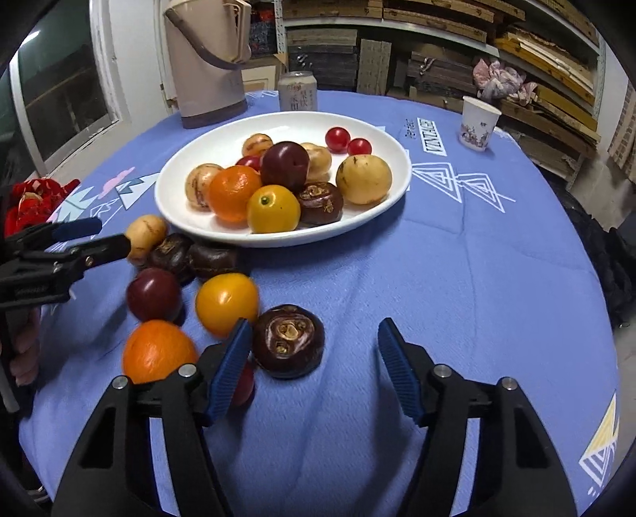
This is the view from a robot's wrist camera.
**Question:** Estimate how far from the lens the white plate seen at (178,190) is. Use metres. No need to be exact. Number only.
**Answer:** 0.21

**Question:** Next: the tan round fruit seen at (144,237) or the yellow fruit seen at (226,302), which is closer to the camera?
**Answer:** yellow fruit

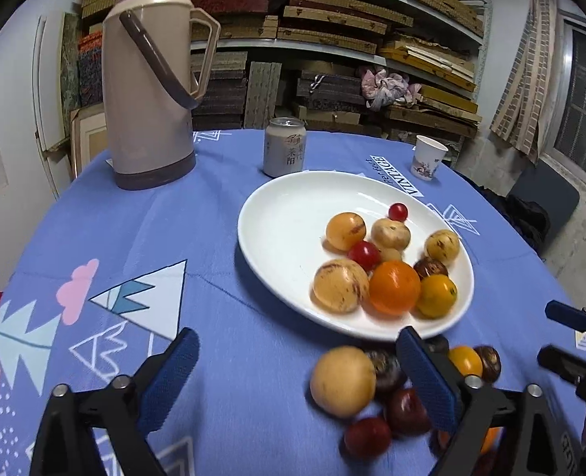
**Question:** Estimate how far from the lens the white plate seen at (281,234) is. Use metres. No need to be exact. Number only.
**Answer:** 0.27

**Question:** Next: the white paper cup seen at (429,158) or the blue patterned tabletop seen at (94,234), which is closer to the camera?
**Answer:** blue patterned tabletop

